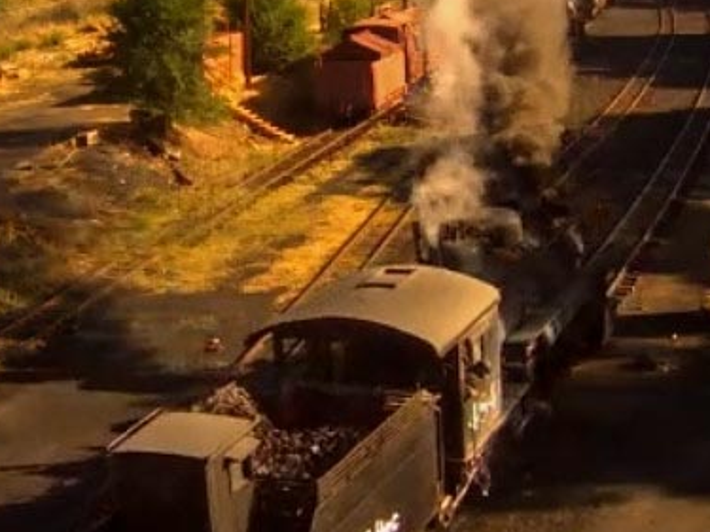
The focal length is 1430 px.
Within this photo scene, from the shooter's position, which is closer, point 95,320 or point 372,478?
point 372,478

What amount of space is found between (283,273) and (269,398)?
13.4 m

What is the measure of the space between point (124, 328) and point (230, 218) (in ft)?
27.4

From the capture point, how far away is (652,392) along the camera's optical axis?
792 inches

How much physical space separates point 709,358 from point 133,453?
481 inches

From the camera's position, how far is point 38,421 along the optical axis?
1985cm

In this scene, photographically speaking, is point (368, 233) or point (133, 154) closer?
point (368, 233)

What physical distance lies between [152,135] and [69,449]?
21.4m

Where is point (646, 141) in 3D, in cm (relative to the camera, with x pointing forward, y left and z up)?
(4011, -814, 349)

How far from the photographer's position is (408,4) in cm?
5470

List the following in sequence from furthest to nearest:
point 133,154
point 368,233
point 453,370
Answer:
point 133,154 > point 368,233 > point 453,370

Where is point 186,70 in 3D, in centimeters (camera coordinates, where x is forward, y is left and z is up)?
(3873, 454, 525)

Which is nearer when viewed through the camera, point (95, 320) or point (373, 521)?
point (373, 521)

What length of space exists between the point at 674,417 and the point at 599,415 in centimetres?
100

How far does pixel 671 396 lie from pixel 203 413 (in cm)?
935

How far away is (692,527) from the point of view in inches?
619

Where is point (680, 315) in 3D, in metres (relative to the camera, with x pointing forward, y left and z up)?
(23.86, -5.42, -0.82)

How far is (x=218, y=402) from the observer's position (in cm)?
1346

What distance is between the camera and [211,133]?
41769 millimetres

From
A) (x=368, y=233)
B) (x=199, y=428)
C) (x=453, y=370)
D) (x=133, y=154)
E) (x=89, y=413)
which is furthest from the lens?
(x=133, y=154)

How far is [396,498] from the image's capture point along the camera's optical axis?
516 inches

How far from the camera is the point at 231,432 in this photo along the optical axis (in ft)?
38.7

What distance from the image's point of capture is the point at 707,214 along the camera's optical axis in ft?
103
